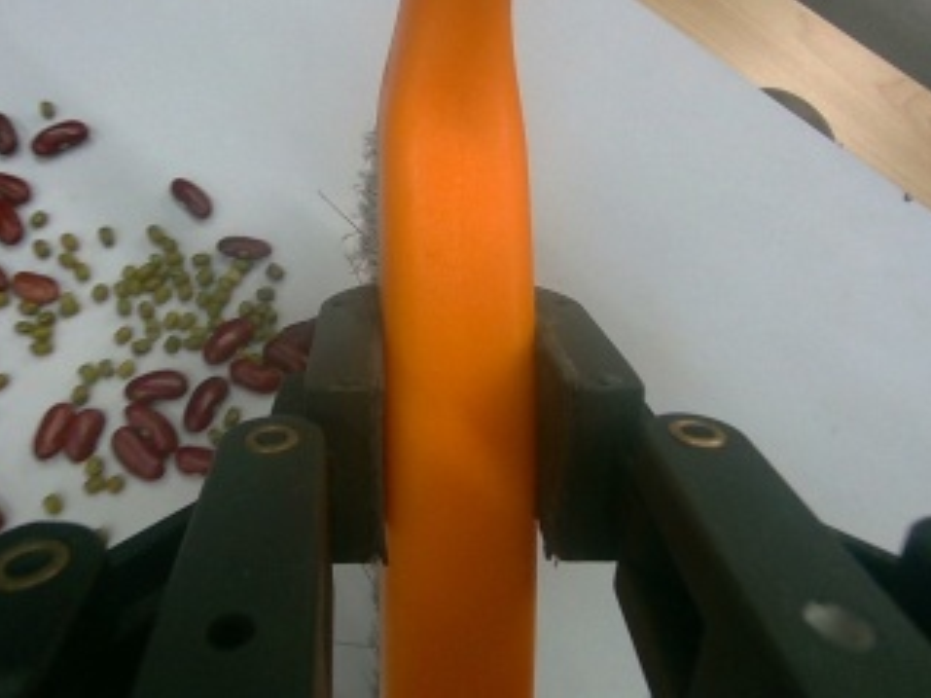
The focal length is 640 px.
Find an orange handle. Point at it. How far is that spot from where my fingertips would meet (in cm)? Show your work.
Where the fingertips would meet: pixel (449, 384), depth ≈ 11.2 cm
Orange handle: pixel (453, 165), depth ≈ 7.3 cm
Ahead = object depth − fingertip depth = 7.3 − 11.2 = -3.9 cm
Right of the fingertips ≈ -0.2 cm
Down from the fingertips ≈ -2.8 cm
Total distance = √(ahead² + right² + down²) = √((-3.9)² + (-0.2)² + (-2.8)²) = 4.8 cm
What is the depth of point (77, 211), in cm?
19.0
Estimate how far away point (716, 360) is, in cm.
21.2
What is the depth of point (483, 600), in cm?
7.4
